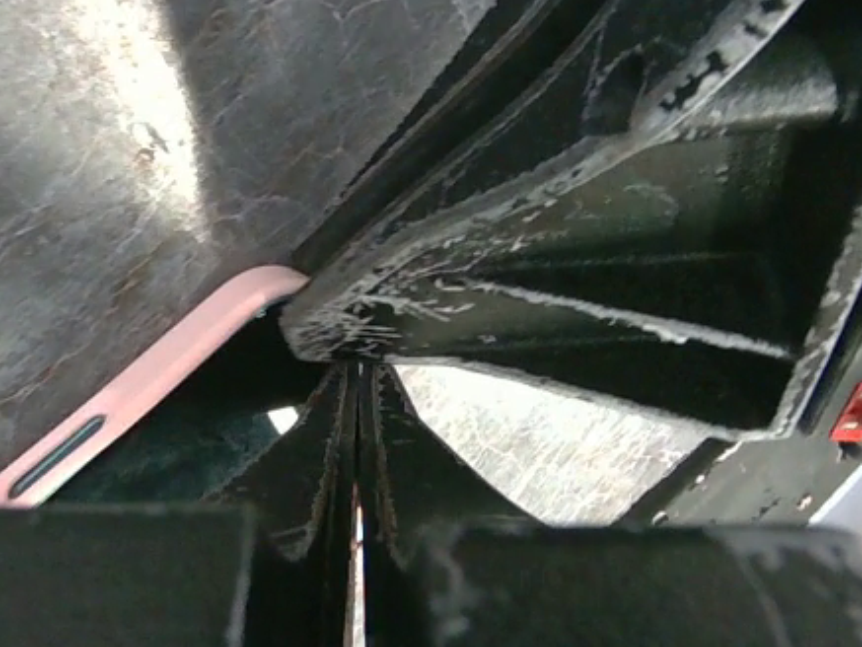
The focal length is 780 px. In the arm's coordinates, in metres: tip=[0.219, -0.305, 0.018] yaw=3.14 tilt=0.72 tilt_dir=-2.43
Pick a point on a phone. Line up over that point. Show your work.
Phone: at (261, 375)
Going straight down, the gripper lands at: (323, 344)
Gap right in the picture: about -0.017 m
Gap up in the picture: about 0.001 m
Picture right, in the arm's axes = (cos(yaw), sin(yaw)) = (cos(3.14), sin(3.14)) = (-1.000, 0.002)
Picture up, in the arm's axes = (-sin(yaw), cos(yaw)) = (-0.002, -1.000)
Move = gap right * picture right + gap up * picture up = -0.017 * (-1.000, 0.002) + 0.001 * (-0.002, -1.000) = (0.017, -0.001) m
Goal = tip + move = (0.219, -0.305) + (0.017, -0.001) = (0.236, -0.306) m
Distance to move = sqrt(0.017^2 + (-0.001)^2) = 0.017 m
Lined up before the move (within 0.02 m)? 0.017 < 0.02, so yes
